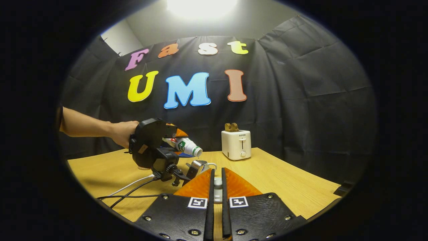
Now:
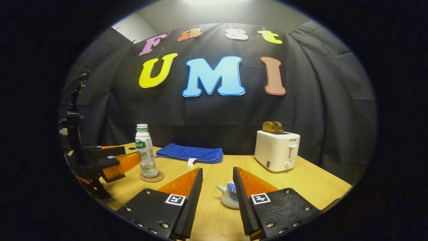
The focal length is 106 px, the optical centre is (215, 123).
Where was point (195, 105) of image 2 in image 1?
[174, 114]
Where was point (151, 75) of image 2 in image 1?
[138, 91]
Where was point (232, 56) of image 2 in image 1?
[201, 72]
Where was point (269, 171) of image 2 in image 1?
[229, 160]
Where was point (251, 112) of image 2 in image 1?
[217, 117]
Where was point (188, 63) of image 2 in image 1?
[167, 80]
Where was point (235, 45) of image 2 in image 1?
[205, 61]
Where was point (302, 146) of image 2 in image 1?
[262, 141]
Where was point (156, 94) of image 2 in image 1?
[143, 106]
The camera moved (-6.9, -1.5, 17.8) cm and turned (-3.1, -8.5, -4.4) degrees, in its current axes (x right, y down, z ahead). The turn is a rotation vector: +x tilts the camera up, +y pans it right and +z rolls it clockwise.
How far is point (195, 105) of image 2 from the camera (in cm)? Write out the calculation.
In image 1: (174, 114)
Lens distortion: small
Corrected for the turn = (174, 114) rotated by (3.1, 8.5, 4.4) degrees = (192, 106)
Shift in x = 192 − 195 = -3 px, too small to triangulate
Depth ≈ 58.0 cm
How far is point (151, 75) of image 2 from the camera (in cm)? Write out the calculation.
In image 1: (138, 91)
Lens distortion: too large to triangulate
Depth ≈ 60.3 cm
